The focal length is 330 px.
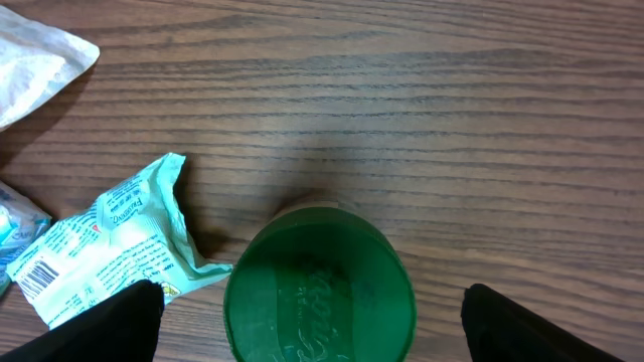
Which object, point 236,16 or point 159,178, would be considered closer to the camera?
point 159,178

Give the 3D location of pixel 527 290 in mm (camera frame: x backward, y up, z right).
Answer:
(-192, -66, 124)

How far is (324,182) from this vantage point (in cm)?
19.1

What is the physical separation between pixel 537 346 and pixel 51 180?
0.801 feet

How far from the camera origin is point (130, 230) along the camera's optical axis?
0.492 ft

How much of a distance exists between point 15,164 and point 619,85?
1.170ft

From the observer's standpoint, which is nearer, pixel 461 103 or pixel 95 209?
pixel 95 209

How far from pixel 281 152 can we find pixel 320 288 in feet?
0.326

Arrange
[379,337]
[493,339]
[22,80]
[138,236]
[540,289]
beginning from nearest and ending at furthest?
[493,339] → [379,337] → [138,236] → [22,80] → [540,289]

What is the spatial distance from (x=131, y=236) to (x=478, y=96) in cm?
19.7

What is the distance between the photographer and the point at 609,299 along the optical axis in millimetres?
191

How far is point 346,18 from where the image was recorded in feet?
0.610

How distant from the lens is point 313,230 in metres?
0.108

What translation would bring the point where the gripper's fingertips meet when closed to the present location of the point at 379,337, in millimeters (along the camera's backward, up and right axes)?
(-15, -18, 21)

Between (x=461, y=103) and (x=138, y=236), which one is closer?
(x=138, y=236)

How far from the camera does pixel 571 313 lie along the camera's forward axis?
7.57 inches

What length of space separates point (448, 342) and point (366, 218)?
0.295 ft

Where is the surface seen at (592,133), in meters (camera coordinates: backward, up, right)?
(-0.187, 0.027, 0.158)

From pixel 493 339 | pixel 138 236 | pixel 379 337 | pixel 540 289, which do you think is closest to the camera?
pixel 493 339

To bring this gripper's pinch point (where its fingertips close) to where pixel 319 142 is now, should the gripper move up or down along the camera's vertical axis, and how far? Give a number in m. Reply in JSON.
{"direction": "up", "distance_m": 0.057}

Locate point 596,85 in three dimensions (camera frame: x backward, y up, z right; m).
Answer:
(-0.185, 0.054, 0.159)

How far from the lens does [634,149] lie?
0.612 ft

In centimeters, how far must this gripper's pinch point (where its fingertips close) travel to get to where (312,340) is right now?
2.5

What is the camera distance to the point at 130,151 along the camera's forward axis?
0.631 ft

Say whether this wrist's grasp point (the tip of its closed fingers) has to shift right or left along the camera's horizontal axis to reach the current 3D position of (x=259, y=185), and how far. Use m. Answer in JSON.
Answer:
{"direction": "left", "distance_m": 0.035}

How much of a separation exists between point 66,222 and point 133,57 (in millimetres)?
99

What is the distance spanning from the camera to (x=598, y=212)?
0.189m
